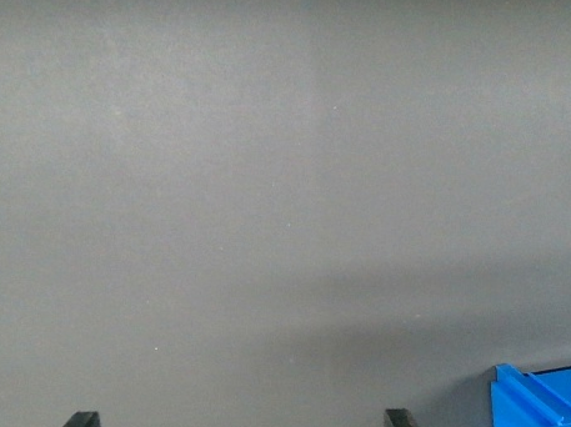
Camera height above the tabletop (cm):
53.9
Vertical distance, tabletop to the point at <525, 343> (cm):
0.0
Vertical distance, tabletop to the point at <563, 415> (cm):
12.0
